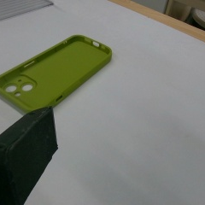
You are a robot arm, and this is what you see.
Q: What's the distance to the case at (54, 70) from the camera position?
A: about 24.9 centimeters
